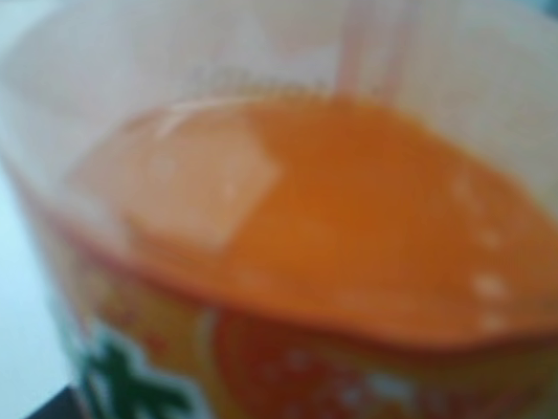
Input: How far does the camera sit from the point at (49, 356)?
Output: 196 mm.
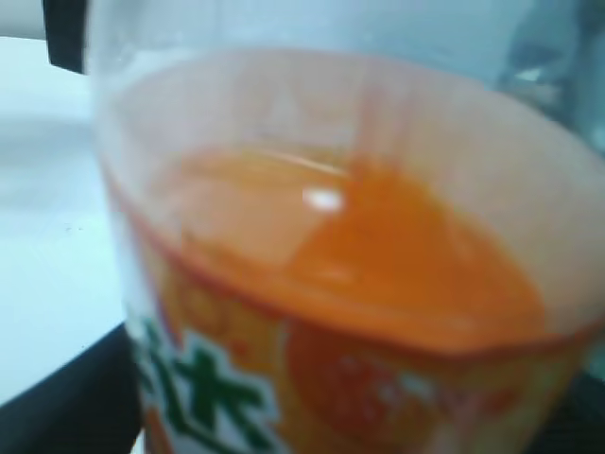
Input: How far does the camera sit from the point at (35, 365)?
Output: 199 mm.
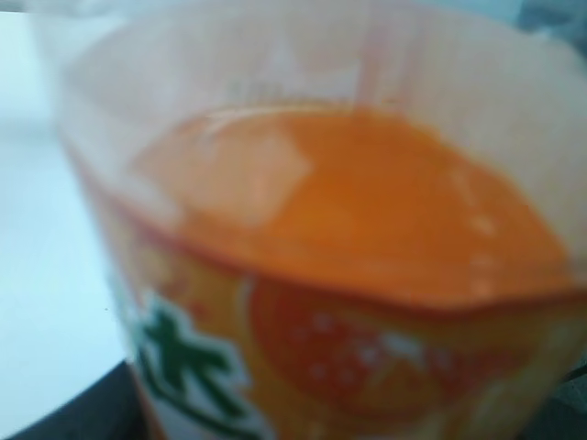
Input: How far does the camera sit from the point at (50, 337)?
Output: 193 mm.
